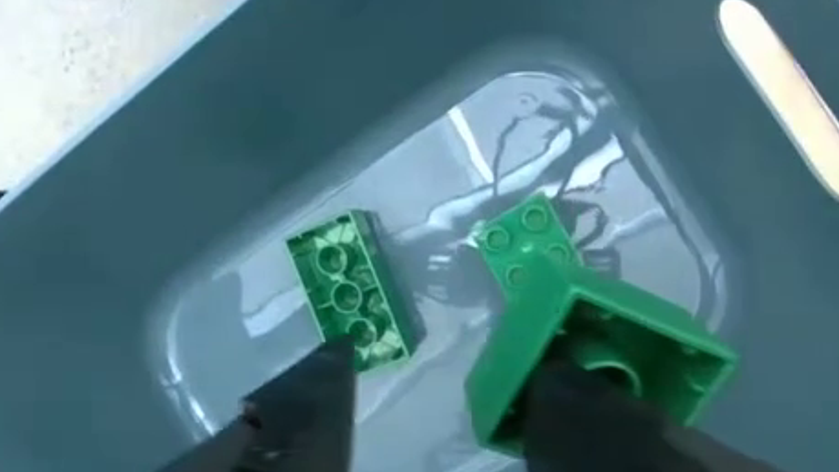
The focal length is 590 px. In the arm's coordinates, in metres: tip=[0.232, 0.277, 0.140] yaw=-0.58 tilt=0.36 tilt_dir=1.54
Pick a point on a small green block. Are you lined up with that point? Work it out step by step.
Small green block: at (523, 235)
Going straight down, the gripper lands at: (480, 299)
Error right in the image ≈ 0.017 m
Error up in the image ≈ 0.027 m
Image right, in the arm's axes = (cos(yaw), sin(yaw)) = (cos(-0.58), sin(-0.58)) = (0.836, -0.548)
Image up, in the arm's axes = (-sin(yaw), cos(yaw)) = (0.548, 0.836)
Move = error right × image right + error up × image up = 0.017 × (0.836, -0.548) + 0.027 × (0.548, 0.836) = (0.029, 0.013) m
Target = tip + move = (0.232, 0.277) + (0.029, 0.013) = (0.261, 0.290) m
Distance to move = √(0.029² + 0.013²) = 0.032 m
Lined up (within 0.02 m)? 0.032 ≥ 0.02, so no
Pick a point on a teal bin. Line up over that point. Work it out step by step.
Teal bin: at (450, 72)
Going straight down, the gripper lands at: (480, 299)
Error right in the image ≈ -0.012 m
Error up in the image ≈ 0.091 m
Image right, in the arm's axes = (cos(yaw), sin(yaw)) = (cos(-0.58), sin(-0.58)) = (0.836, -0.548)
Image up, in the arm's axes = (-sin(yaw), cos(yaw)) = (0.548, 0.836)
Move = error right × image right + error up × image up = -0.012 × (0.836, -0.548) + 0.091 × (0.548, 0.836) = (0.040, 0.083) m
Target = tip + move = (0.232, 0.277) + (0.040, 0.083) = (0.272, 0.360) m
Distance to move = √(0.040² + 0.083²) = 0.092 m
Lined up to begin with (within 0.02 m)? 0.092 ≥ 0.02, so no
